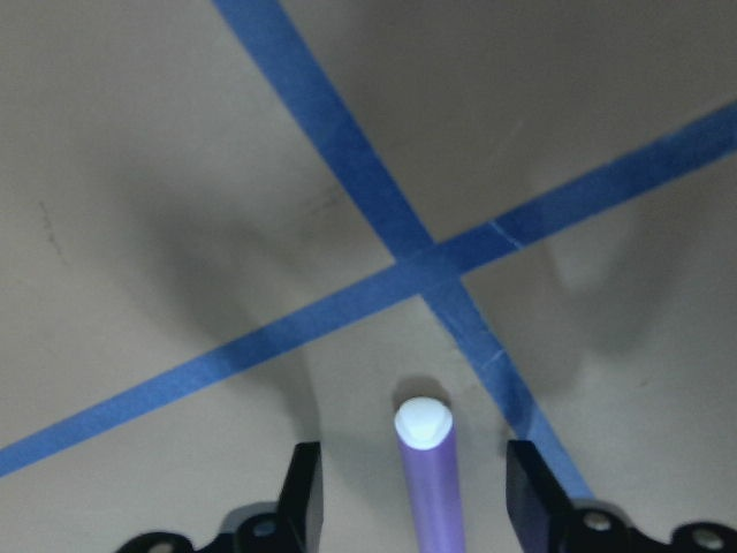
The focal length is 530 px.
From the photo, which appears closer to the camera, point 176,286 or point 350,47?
point 350,47

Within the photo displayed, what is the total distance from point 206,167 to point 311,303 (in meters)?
0.040

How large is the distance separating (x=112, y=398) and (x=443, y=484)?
3.84 inches

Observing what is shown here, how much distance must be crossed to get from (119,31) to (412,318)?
0.085 m

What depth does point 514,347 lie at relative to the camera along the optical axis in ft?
0.438

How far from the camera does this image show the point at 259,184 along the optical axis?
11.3cm

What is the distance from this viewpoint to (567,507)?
0.117 m

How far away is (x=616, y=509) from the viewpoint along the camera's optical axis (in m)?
0.169

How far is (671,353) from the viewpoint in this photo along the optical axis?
0.432 feet

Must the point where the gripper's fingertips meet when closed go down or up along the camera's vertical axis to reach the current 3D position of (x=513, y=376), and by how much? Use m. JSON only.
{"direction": "up", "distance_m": 0.032}

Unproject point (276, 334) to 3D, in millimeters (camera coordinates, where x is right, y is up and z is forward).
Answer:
(-24, -14, 136)

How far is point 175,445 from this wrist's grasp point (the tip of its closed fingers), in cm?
7.3

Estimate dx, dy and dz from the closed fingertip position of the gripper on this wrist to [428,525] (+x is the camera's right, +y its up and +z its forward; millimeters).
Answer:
(5, -17, 0)

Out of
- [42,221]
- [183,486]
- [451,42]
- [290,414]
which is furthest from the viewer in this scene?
[183,486]

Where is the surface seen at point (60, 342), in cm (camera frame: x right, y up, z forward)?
(-8.3, -1.7, 14.3)

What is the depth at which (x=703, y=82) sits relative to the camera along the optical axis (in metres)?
0.096

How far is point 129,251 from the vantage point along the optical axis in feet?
0.408

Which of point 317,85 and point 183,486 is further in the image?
point 183,486

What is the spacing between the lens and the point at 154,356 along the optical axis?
5.63 inches

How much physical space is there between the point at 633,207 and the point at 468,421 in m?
0.073

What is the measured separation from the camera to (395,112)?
0.102 m

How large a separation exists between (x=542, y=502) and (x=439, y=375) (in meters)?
0.038

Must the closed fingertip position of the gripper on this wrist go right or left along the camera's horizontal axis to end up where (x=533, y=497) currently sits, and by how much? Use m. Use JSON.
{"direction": "right", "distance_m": 0.027}

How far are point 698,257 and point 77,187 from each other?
0.136 m

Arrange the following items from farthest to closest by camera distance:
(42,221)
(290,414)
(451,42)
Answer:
1. (290,414)
2. (42,221)
3. (451,42)

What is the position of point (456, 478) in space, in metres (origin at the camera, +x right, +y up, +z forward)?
(0.024, -0.057, 0.152)

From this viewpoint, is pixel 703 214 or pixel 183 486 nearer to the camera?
pixel 703 214
